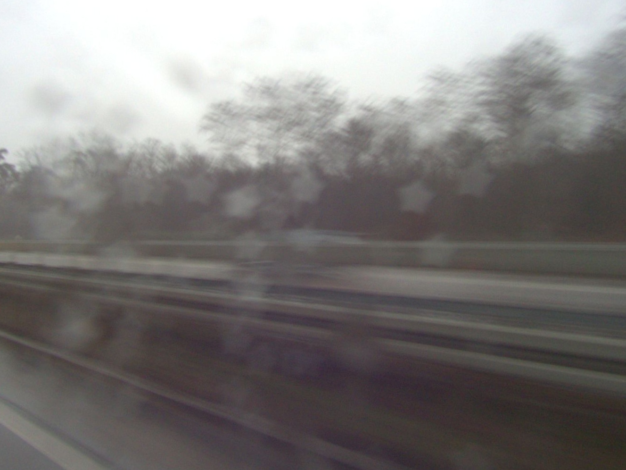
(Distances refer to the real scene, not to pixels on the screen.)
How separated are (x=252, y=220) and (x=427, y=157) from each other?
33.7 metres

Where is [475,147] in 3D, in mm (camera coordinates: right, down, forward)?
(12771, -6671, 38149)

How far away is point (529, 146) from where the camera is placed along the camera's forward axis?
154ft

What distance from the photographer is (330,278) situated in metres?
4.20

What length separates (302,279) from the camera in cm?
440

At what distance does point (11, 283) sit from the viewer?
26.7 ft

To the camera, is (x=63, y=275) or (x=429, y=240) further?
(x=63, y=275)

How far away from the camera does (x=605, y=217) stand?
3.04m

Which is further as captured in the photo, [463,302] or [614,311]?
[463,302]

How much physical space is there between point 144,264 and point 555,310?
15.3 feet

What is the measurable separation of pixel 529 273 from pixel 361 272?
129 centimetres

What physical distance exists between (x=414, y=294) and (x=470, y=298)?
1.46ft

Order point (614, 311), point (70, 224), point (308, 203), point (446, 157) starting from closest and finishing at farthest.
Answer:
point (614, 311)
point (308, 203)
point (446, 157)
point (70, 224)

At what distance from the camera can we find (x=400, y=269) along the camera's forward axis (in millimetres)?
3948

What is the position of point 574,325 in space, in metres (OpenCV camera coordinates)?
(1.78, 0.60, 3.37)

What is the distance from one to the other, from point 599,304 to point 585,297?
0.09 meters

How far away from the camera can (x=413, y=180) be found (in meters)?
36.4

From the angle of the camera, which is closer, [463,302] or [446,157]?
[463,302]

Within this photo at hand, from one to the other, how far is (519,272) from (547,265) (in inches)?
7.6

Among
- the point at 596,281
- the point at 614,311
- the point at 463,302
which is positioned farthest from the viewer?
the point at 463,302

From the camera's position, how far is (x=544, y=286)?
3314 mm

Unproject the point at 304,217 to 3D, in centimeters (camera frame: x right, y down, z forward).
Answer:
(-9, -17, 448)

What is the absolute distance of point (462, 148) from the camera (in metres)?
35.8
